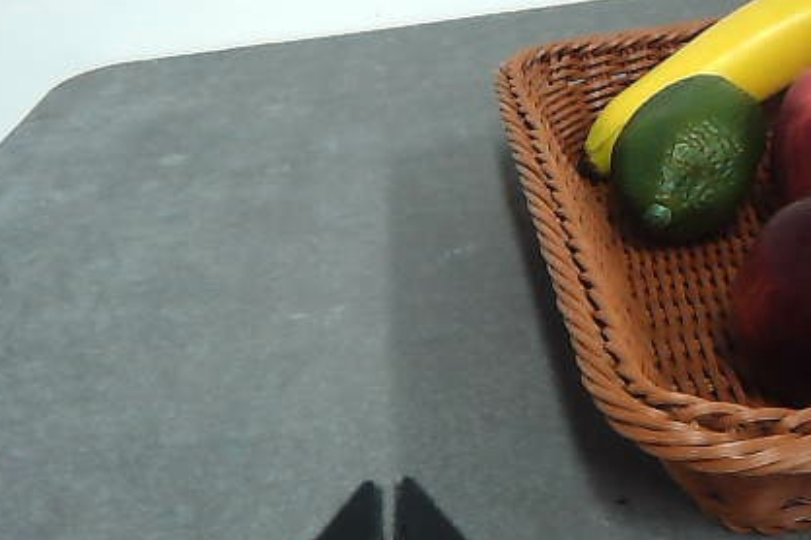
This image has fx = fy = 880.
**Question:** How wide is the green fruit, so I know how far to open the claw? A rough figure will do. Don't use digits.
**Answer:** Five centimetres

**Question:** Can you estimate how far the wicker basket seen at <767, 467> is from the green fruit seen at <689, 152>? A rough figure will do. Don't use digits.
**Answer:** Sixteen centimetres

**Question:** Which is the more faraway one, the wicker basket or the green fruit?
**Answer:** The green fruit

